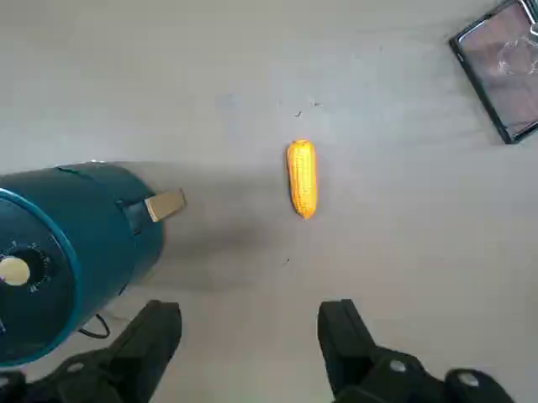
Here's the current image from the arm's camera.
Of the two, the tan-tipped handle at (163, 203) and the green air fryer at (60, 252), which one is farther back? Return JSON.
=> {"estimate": "tan-tipped handle"}
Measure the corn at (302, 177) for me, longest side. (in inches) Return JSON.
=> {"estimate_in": 5.3}
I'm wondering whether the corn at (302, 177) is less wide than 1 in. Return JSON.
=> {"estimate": false}
